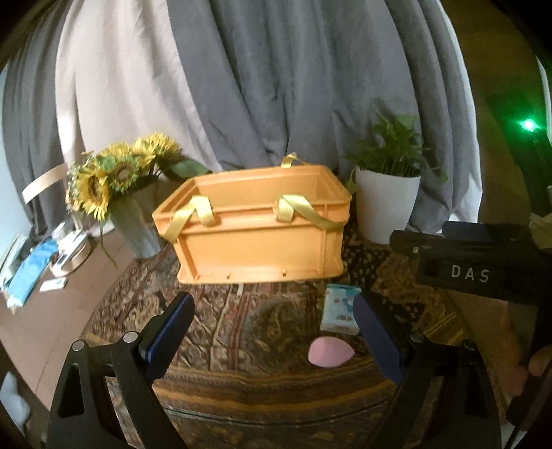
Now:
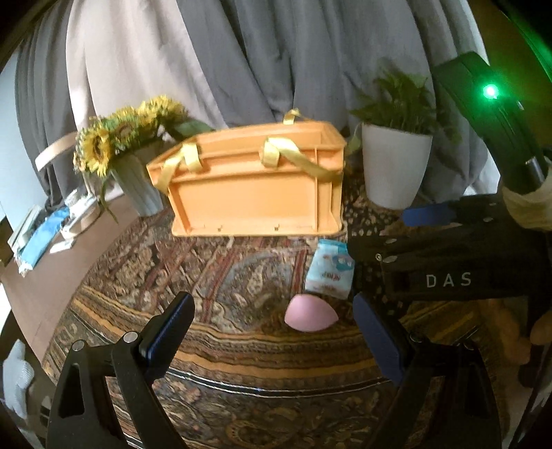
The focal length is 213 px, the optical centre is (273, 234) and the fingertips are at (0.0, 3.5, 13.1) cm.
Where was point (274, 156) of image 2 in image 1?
[289, 212]
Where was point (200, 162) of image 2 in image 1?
[214, 215]
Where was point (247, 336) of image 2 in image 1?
[277, 378]
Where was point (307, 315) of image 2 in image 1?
[327, 353]
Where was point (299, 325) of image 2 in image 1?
[322, 362]
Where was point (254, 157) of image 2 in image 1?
[266, 212]
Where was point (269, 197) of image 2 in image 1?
[279, 247]
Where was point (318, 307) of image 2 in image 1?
[336, 345]
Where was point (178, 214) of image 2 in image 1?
[186, 263]
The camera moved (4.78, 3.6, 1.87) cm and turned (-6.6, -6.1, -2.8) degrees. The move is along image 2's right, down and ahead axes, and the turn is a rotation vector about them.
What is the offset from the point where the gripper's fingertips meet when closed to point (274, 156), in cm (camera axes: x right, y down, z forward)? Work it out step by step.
Match in image 1: (289, 212)
Lens distortion: small
Corrected for the turn = (289, 212) rotated by (6.6, 6.1, 2.8) degrees = (314, 188)
Disparity in x = 314 - 274 = 40 px
Pixels from centre = 314 - 273 = 41 px
Depth = (focal length * move right - pixels from centre * move ahead) / disparity = (213 * 4.78 - 41 * 1.87) / 40 = (1018.14 - 76.67) / 40 = 941.47 / 40 = 23.5 cm
Right of the camera ≈ 0.2 cm
Down from the camera ≈ -9.1 cm
From the fingertips = (right, down, depth) - fingertips = (0.2, -9.1, 23.5) - (0.0, 3.5, 13.1) = (0.2, -12.6, 10.4) cm
If I closed now, would that point be between the fingertips? no
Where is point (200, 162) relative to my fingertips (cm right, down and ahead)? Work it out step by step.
Match in image 1: (214, 215)
Lens distortion: too large to triangulate
Depth by eye ≈ 25.6 cm
Right of the camera ≈ -9.5 cm
Down from the camera ≈ -9.5 cm
From the fingertips = (right, down, depth) - fingertips = (-9.5, -9.5, 25.6) - (0.0, 3.5, 13.1) = (-9.5, -13.0, 12.5) cm
If I closed now, would that point be between the fingertips? no
